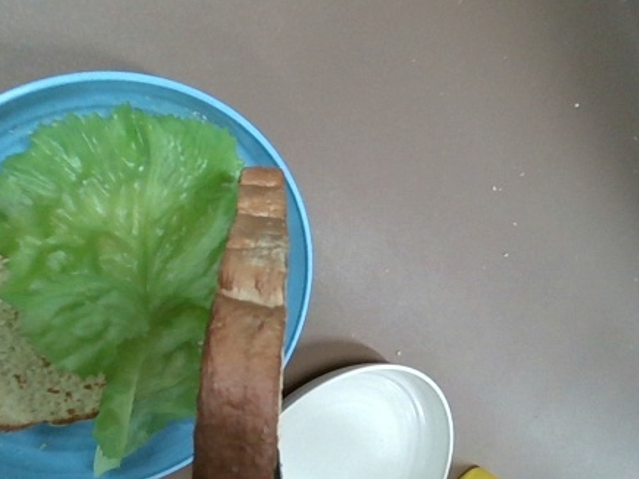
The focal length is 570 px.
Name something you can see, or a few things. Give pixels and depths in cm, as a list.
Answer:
- lettuce (112, 274): 18.5 cm
- top slice (242, 377): 12.0 cm

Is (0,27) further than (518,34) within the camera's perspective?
No

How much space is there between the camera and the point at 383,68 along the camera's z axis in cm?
33.0

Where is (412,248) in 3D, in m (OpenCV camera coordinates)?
(0.061, 0.006, 0.383)

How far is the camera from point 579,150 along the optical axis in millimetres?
461

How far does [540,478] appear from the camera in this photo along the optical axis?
58.1 centimetres

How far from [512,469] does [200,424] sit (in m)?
0.504

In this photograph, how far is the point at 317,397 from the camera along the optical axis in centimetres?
36.2

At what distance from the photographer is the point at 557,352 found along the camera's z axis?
530 millimetres

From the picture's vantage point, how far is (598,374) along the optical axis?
58.8 centimetres

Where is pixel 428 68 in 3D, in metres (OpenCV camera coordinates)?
(0.064, -0.102, 0.349)

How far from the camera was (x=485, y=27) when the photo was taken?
36.7cm

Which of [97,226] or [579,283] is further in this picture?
[579,283]

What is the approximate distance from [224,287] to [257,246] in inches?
0.64

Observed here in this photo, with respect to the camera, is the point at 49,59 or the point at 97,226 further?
the point at 49,59

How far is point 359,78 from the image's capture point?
32.2 cm

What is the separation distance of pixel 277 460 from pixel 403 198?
0.255 metres

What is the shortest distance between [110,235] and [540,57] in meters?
0.334
